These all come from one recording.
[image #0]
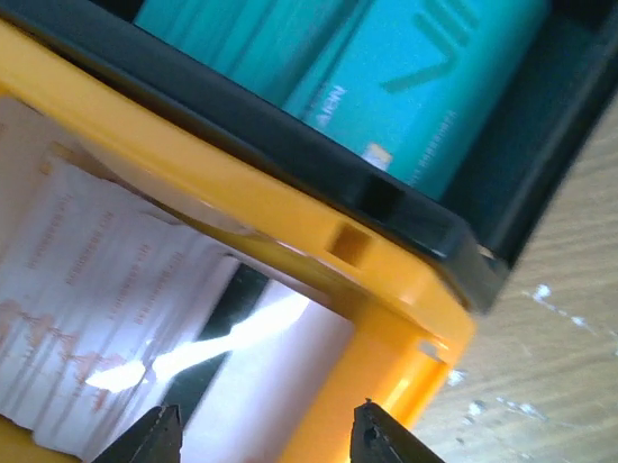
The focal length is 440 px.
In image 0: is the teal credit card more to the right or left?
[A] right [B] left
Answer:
A
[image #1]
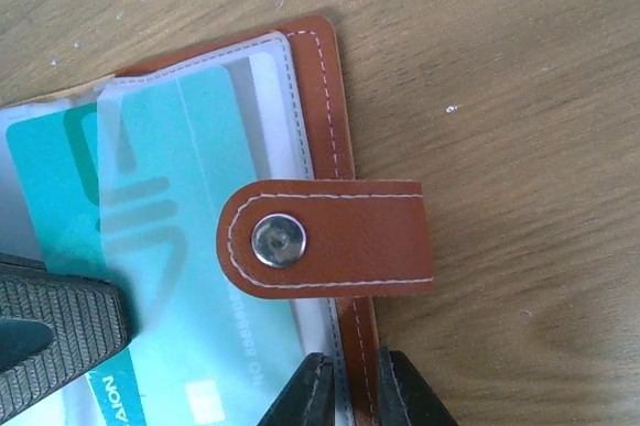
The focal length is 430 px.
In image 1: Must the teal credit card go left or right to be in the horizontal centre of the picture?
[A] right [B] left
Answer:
A
